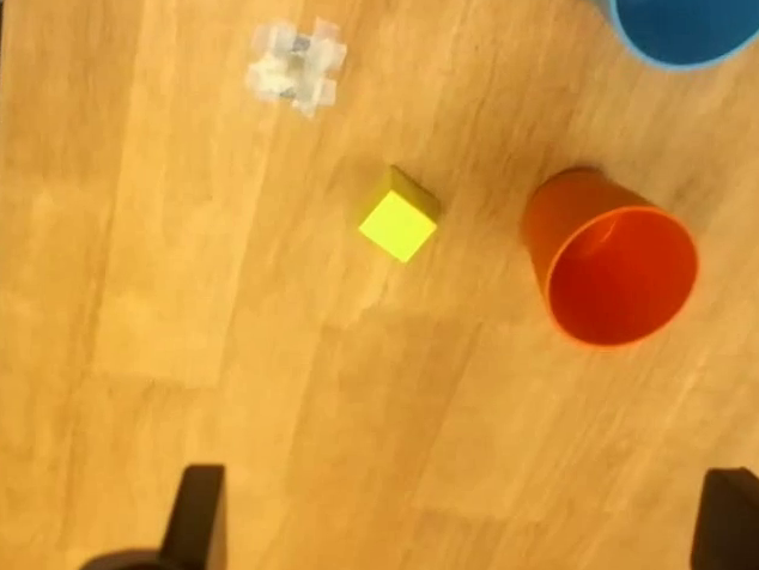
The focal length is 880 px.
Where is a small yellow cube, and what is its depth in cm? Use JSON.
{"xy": [400, 219], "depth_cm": 47.0}
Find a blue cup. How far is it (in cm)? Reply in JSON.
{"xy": [691, 6], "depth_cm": 40.7}
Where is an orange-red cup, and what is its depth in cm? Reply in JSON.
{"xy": [608, 264], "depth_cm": 49.6}
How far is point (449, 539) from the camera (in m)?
0.639
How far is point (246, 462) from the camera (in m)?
0.594
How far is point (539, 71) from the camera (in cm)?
45.7
